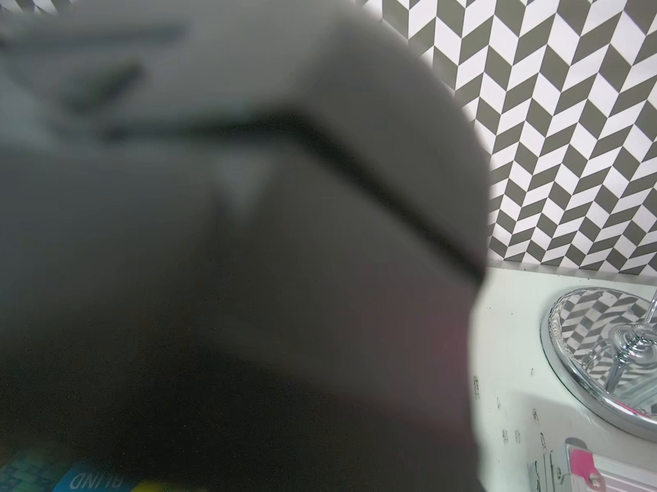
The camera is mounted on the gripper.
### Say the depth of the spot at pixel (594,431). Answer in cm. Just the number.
21.0

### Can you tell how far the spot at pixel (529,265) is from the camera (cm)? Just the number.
35.4

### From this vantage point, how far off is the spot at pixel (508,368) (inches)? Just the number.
10.0

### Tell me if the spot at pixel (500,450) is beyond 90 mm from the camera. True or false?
True.

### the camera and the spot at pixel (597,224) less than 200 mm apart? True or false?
False.

